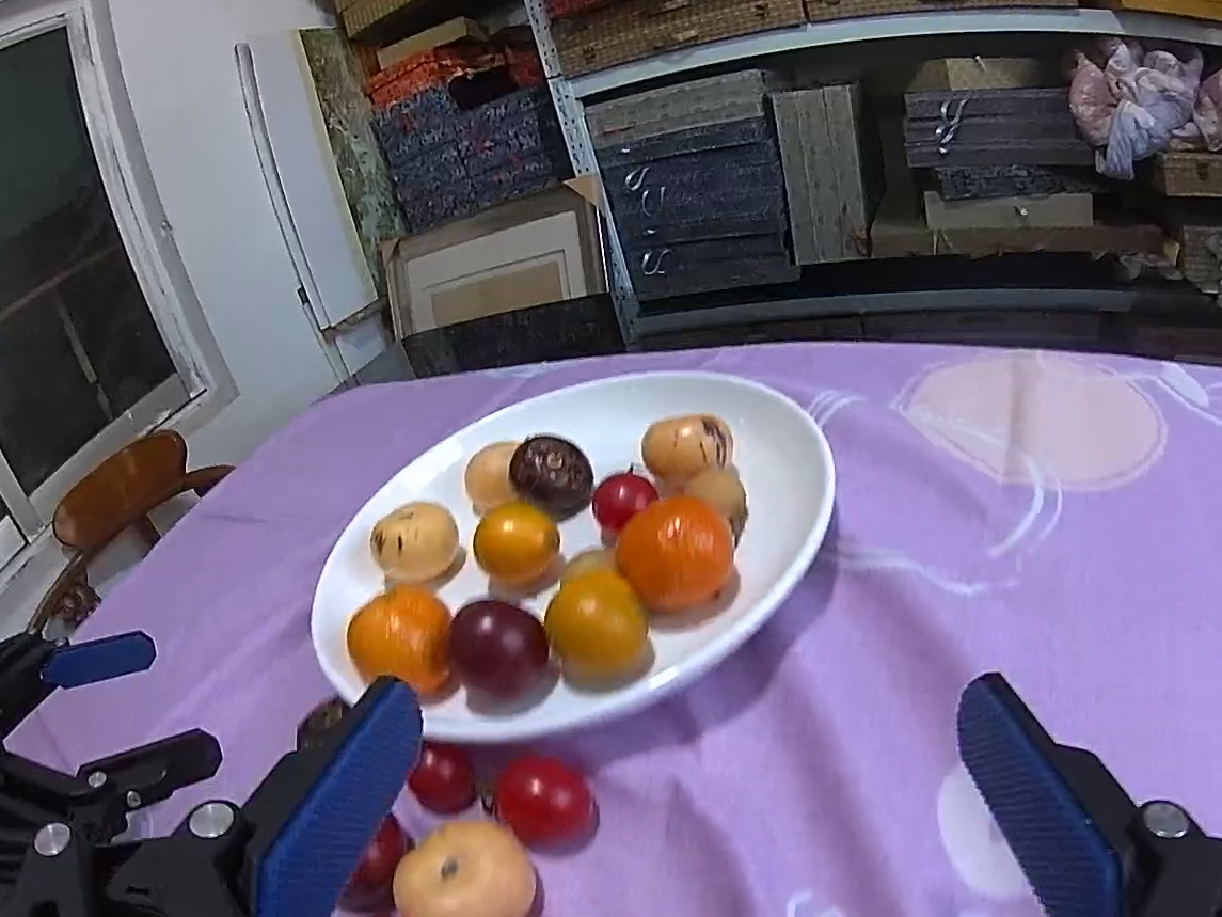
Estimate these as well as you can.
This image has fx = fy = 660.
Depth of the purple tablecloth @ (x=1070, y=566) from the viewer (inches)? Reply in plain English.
The z-distance from the camera to the purple tablecloth @ (x=1070, y=566) is 9.3 inches.
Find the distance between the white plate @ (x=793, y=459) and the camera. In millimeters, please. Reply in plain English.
In this image, the depth of the white plate @ (x=793, y=459) is roughly 299 millimeters.
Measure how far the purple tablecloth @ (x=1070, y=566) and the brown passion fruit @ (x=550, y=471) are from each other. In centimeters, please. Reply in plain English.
Measured in 3D, the distance from the purple tablecloth @ (x=1070, y=566) to the brown passion fruit @ (x=550, y=471) is 24.7 centimeters.
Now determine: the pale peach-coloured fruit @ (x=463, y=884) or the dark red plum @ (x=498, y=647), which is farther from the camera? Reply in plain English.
In this photo, of the pale peach-coloured fruit @ (x=463, y=884) and the dark red plum @ (x=498, y=647), the more distant one is the dark red plum.
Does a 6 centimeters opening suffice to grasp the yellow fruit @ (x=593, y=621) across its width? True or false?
true
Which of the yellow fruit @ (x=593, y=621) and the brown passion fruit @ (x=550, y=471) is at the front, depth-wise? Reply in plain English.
For the yellow fruit @ (x=593, y=621) versus the brown passion fruit @ (x=550, y=471), closer to the camera is the yellow fruit.
